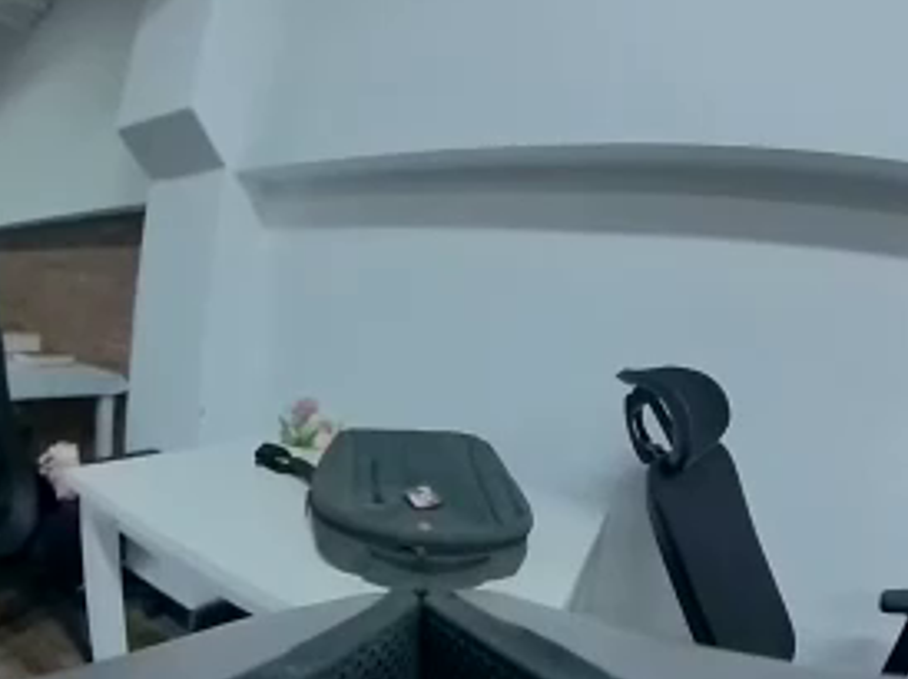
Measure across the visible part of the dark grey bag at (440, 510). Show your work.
Actual size ≈ 30.6 cm
Opposite edges: (309, 510), (528, 510)
Apparent size = 528 − 309 = 219 px
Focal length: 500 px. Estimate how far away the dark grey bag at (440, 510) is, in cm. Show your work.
Depth = focal length × actual size / apparent size = 500 × 30.6 / 219 = 69.9 cm
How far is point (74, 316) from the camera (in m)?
2.055
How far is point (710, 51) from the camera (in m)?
0.836
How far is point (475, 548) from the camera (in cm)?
57.6
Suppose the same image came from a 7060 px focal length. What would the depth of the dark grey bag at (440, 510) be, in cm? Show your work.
Depth = focal length × actual size / apparent size = 7060 × 30.6 / 219 = 986.5 cm
